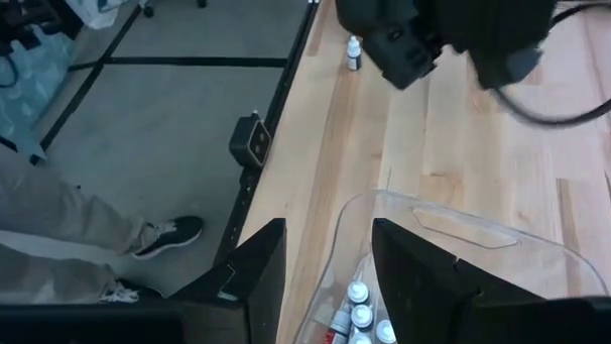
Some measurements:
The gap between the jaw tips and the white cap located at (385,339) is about 20.2 centimetres.
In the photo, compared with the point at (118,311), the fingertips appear higher.
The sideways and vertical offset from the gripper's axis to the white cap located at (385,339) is 5.5 centimetres right and 16.1 centimetres down.
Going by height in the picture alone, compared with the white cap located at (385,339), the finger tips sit higher.
